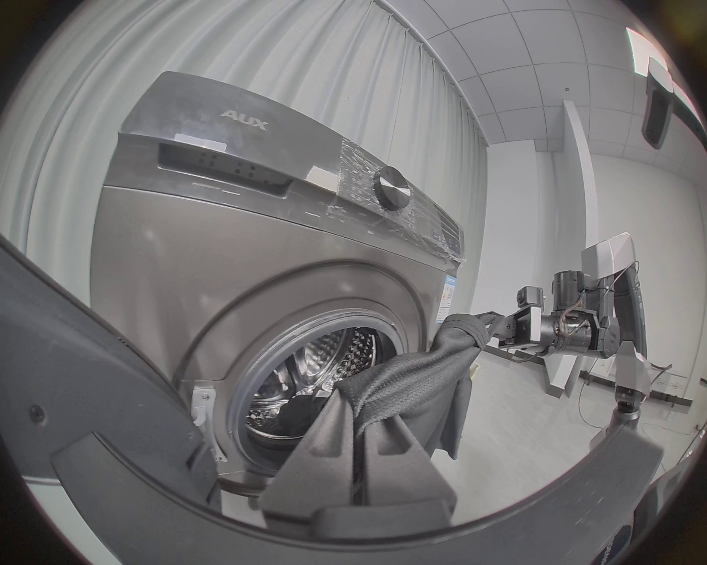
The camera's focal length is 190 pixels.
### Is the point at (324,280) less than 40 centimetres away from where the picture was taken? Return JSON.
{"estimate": true}

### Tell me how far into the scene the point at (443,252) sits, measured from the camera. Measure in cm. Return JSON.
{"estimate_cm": 36.7}

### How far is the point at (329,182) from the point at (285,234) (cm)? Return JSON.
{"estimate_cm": 7.1}

